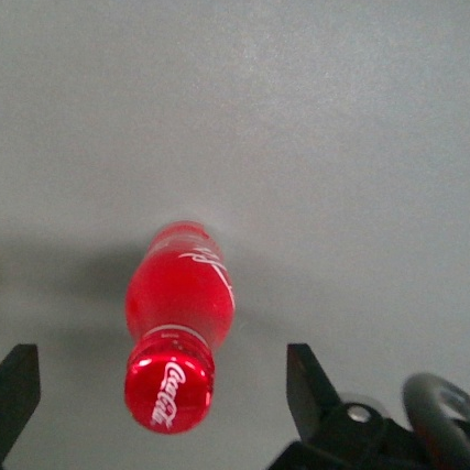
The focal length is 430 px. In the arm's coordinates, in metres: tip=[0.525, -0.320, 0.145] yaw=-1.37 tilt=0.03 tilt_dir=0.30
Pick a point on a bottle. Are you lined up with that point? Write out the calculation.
Bottle: pixel (181, 305)
Going straight down, the gripper lands at: (158, 351)
Gap right in the picture ≈ 0.009 m
Gap up in the picture ≈ 0.016 m
Picture right, in the arm's axes = (cos(yaw), sin(yaw)) = (cos(-1.37), sin(-1.37)) = (0.199, -0.980)
Picture up, in the arm's axes = (-sin(yaw), cos(yaw)) = (0.980, 0.199)
Move = gap right × picture right + gap up × picture up = 0.009 × (0.199, -0.980) + 0.016 × (0.980, 0.199) = (0.017, -0.006) m
New position = tip + move = (0.525, -0.320) + (0.017, -0.006) = (0.542, -0.326) m
Distance to move = √(0.017² + (-0.006)²) = 0.018 m
Lined up (within 0.02 m)? 0.018 < 0.02, so yes
